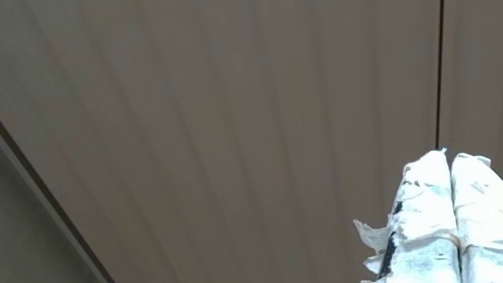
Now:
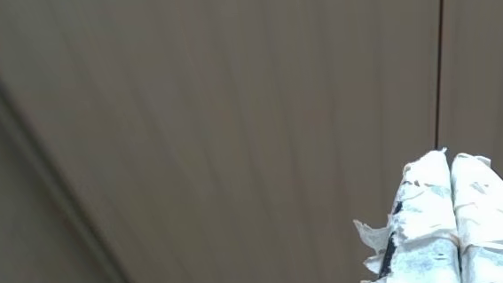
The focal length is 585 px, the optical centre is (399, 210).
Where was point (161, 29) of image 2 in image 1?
[150, 41]
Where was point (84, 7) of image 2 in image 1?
[70, 18]
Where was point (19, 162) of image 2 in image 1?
[8, 175]
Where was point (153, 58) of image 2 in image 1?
[143, 70]
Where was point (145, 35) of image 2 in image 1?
[134, 46]
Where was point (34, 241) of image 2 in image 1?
[23, 256]
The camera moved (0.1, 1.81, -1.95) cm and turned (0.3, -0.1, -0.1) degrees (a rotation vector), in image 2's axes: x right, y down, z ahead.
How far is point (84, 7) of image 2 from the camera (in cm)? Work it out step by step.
Match in image 1: (70, 18)
Lens distortion: small
Corrected for the turn = (70, 18) rotated by (-0.3, 0.1, 0.1) degrees = (72, 21)
Shift in y = 21 − 7 = 14 px
Pixels from centre = 21 − 210 = -189 px
Depth = (focal length × move down − pixels from centre × move ahead) / shift = (585 × 1.81 − (-189) × (-1.95)) / 14 = (1058.85 − 368.55) / 14 = 690.3 / 14 = 49.3 cm
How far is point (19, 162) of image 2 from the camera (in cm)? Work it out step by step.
Match in image 1: (8, 175)
Lens distortion: small
Corrected for the turn = (8, 175) rotated by (-0.3, 0.1, 0.1) degrees = (10, 177)
Shift in y = 177 − 162 = 15 px
Pixels from centre = 177 − 210 = -33 px
Depth = (focal length × move down − pixels from centre × move ahead) / shift = (585 × 1.81 − (-33) × (-1.95)) / 15 = (1058.85 − 64.35) / 15 = 994.5 / 15 = 66.3 cm
